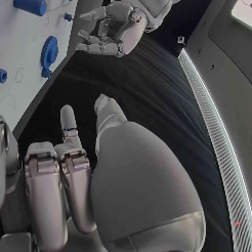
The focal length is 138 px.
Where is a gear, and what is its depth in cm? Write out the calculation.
Pixel: (49, 52)
Opposite edges: (49, 37), (49, 76)
Apparent size = 76 - 37 = 39 px
True size ≈ 7.7 cm
Distance = focal length × true size / apparent size = 138 × 7.7 / 39 = 27.2 cm
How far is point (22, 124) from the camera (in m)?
0.319
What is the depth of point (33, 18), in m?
0.176
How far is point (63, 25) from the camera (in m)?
0.318
